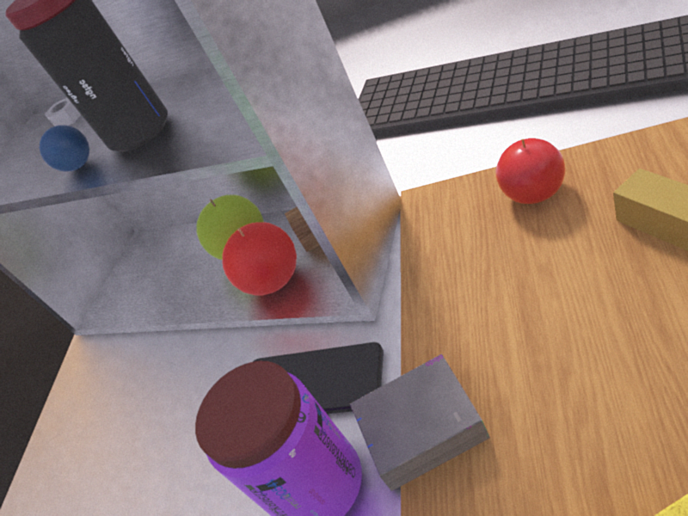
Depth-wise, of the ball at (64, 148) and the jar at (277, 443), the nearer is the jar.
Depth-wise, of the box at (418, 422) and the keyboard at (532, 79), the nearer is the box.
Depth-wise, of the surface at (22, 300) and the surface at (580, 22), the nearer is the surface at (580, 22).
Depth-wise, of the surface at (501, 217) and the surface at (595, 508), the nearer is the surface at (595, 508).
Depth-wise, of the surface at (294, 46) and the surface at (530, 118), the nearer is the surface at (294, 46).
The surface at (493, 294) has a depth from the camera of 22.7 in.
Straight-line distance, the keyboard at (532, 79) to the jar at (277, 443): 21.8 in.
